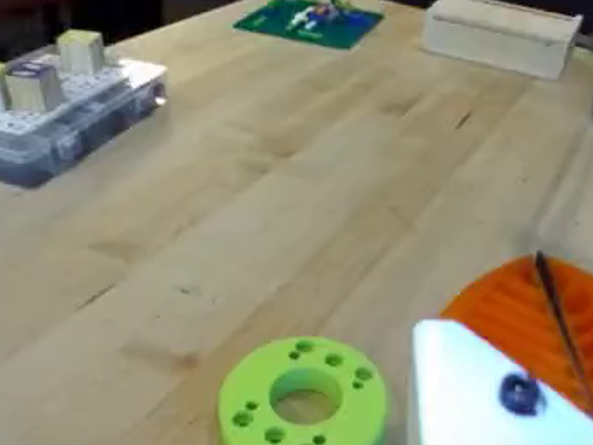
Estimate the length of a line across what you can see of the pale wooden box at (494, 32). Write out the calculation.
Real size ≈ 20.2 cm
Opposite edges: (426, 18), (571, 49)
Apparent size = √((571 - 426)² + (49 - 18)²) = 148 px
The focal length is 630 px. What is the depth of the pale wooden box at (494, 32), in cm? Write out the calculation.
Distance from the camera = focal length · real size / apparent size = 630 · 20.2 / 148 = 86.0 cm
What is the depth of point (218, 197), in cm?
53.0
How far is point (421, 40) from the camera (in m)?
0.919
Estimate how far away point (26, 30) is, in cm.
228.9
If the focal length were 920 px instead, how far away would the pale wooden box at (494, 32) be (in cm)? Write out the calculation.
Distance from the camera = focal length · real size / apparent size = 920 · 20.2 / 148 = 125.6 cm
